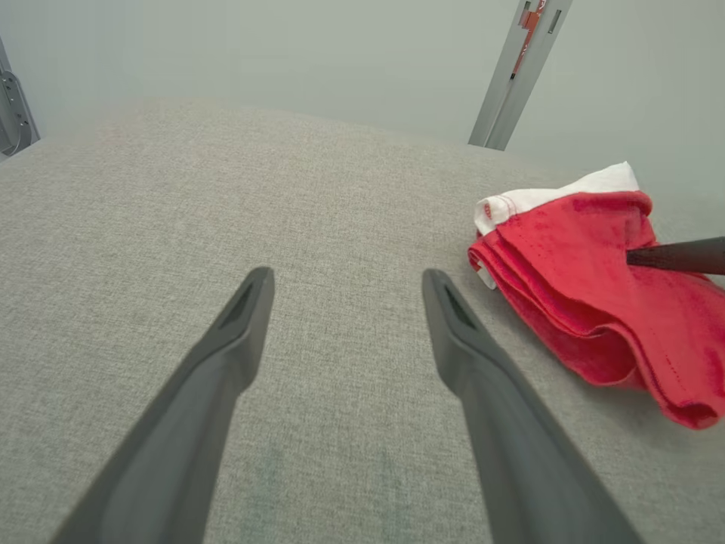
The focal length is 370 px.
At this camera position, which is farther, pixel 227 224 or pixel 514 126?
pixel 514 126

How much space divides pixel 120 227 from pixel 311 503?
7.90 inches

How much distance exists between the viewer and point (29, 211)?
229mm

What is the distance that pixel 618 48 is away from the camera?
61.1cm

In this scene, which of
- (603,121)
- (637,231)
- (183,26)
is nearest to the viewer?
(637,231)

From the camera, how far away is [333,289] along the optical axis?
217 mm

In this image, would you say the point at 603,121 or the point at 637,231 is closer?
the point at 637,231

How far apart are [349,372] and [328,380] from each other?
0.01m

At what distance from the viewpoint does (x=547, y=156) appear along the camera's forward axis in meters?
0.74

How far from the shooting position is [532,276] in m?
0.21

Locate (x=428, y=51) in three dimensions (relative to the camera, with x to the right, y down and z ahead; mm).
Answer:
(116, -387, 634)

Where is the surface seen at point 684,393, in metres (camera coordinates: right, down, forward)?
(0.144, 0.054, 0.170)

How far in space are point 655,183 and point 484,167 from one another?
60.9cm

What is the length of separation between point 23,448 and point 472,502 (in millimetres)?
188

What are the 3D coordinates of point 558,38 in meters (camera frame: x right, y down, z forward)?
(0.327, -0.389, 0.610)

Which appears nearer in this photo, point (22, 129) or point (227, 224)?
point (227, 224)

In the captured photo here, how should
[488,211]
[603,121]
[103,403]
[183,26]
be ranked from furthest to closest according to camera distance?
[603,121]
[183,26]
[488,211]
[103,403]

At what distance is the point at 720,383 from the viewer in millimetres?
180

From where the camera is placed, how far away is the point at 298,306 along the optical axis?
20.5 cm

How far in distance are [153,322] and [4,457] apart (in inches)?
3.12

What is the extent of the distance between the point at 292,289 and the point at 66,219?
0.16 m

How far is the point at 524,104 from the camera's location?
26.88 inches

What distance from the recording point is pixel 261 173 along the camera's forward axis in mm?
295
